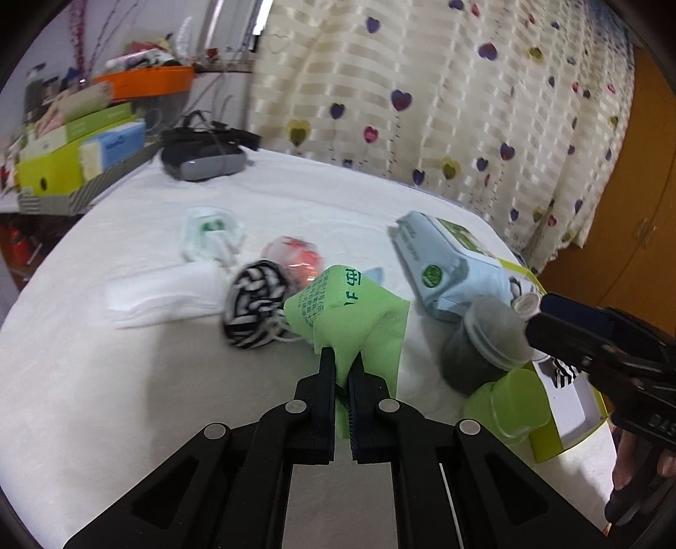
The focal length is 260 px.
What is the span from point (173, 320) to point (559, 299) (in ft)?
0.907

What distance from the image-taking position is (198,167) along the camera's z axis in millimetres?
316

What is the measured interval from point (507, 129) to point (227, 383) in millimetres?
1002

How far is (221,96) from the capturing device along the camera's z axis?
21.46 inches

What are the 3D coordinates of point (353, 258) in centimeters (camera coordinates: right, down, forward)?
(1.8, -3.1, 28.8)

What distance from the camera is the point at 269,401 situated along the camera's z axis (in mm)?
151

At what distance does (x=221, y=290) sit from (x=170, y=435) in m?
0.114

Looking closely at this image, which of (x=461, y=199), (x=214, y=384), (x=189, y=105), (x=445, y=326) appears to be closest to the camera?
(x=214, y=384)

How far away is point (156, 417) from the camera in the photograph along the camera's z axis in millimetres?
116

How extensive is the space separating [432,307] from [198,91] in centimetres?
82.4

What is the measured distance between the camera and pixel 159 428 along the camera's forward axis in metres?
0.113

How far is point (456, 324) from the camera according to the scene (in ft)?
0.838

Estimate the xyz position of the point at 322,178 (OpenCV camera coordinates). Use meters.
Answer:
(-0.027, -0.199, 0.445)

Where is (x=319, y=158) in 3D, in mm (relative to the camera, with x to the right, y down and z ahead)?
(-47, -340, 633)

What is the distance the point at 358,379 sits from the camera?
9.4 centimetres

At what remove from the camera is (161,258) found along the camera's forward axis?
0.209 m

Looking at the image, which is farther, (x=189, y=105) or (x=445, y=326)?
(x=189, y=105)

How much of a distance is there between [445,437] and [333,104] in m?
0.687

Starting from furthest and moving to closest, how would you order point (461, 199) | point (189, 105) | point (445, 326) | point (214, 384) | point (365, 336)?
point (461, 199) > point (189, 105) > point (445, 326) > point (214, 384) > point (365, 336)

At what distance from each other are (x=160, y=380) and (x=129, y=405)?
0.099 ft

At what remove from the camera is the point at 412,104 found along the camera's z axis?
56.5 cm

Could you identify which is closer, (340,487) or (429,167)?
(340,487)

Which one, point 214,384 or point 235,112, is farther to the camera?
point 235,112
